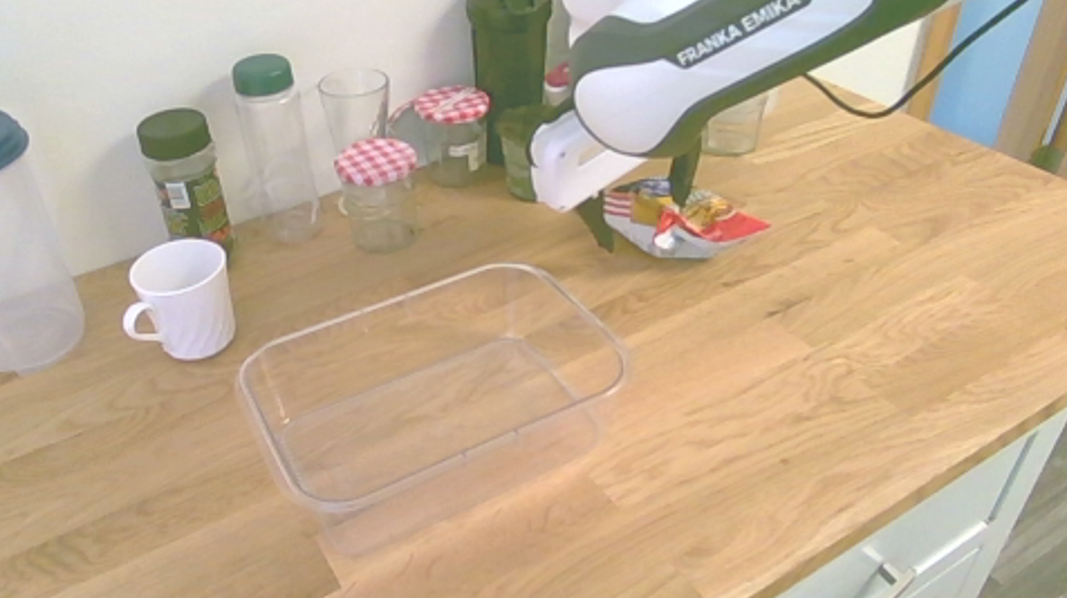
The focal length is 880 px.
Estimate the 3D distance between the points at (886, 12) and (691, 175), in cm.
41.4
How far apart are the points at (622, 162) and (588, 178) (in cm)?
3.5
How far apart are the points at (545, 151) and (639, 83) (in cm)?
18.9
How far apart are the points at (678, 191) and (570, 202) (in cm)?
15.3
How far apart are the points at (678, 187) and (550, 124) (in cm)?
20.2
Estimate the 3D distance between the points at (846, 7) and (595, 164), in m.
0.321
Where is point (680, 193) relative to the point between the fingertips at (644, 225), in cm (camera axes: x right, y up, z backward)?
3.2, 2.9, 0.9
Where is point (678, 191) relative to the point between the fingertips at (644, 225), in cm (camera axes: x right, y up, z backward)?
3.0, 3.1, 0.8
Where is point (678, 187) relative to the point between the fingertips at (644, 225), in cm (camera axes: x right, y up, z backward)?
2.9, 3.5, 1.3
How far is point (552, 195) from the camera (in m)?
0.728
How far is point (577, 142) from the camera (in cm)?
70.2
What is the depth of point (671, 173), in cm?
83.2
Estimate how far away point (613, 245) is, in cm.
82.3
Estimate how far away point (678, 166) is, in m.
0.813
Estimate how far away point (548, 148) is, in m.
0.703
